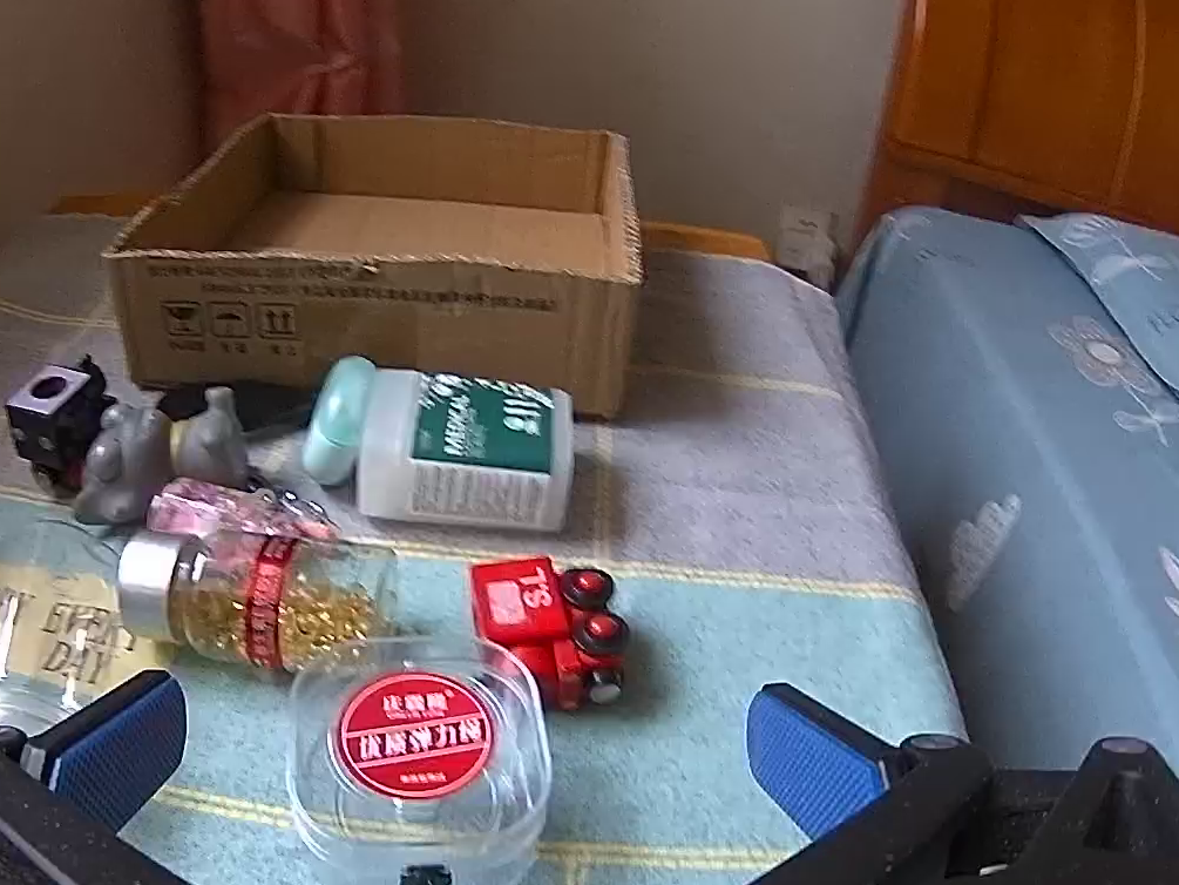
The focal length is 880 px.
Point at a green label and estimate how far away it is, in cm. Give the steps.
Location: (469, 421)
Endpoints: (418, 415), (552, 430)
Span in pixels = √((552 - 418)² + (430 - 415)²) = 135 px
Actual span ≈ 5.4 cm
Depth = focal length × actual span / span in pixels = 880 × 5.4 / 135 = 35.2 cm
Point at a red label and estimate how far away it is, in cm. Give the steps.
Location: (411, 734)
Endpoints: (334, 735), (492, 735)
Span in pixels = 492 - 334 = 158 px
Actual span ≈ 4.4 cm
Depth = focal length × actual span / span in pixels = 880 × 4.4 / 158 = 24.5 cm
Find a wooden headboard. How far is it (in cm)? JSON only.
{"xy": [1127, 40], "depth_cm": 84.6}
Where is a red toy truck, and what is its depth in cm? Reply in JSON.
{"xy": [554, 617], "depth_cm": 29.1}
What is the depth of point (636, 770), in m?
0.277
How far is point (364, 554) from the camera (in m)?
0.296
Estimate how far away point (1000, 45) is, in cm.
89.3
